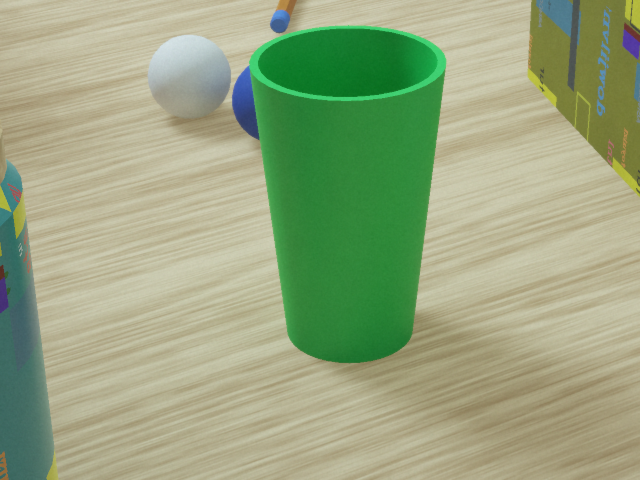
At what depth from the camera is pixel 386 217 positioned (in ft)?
1.726

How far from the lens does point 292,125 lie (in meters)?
0.510

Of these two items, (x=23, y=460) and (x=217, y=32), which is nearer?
(x=23, y=460)

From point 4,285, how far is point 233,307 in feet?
0.609

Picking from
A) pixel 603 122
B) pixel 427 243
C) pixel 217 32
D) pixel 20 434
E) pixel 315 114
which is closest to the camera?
pixel 20 434

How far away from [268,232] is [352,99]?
15.6 cm

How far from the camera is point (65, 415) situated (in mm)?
533

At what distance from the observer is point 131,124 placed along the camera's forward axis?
743 mm

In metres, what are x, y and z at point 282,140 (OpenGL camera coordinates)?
(-0.013, 0.033, -0.516)

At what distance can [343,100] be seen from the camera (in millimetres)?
498

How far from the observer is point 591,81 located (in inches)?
27.63

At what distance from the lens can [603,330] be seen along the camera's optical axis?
1.885ft

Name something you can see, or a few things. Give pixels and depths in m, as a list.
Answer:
- ball (189,76): 0.722 m

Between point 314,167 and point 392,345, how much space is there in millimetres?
82

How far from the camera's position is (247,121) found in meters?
0.704

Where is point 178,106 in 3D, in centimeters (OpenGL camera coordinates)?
(-6.7, 6.3, -72.9)

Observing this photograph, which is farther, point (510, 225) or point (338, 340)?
point (510, 225)

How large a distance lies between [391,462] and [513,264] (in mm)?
140
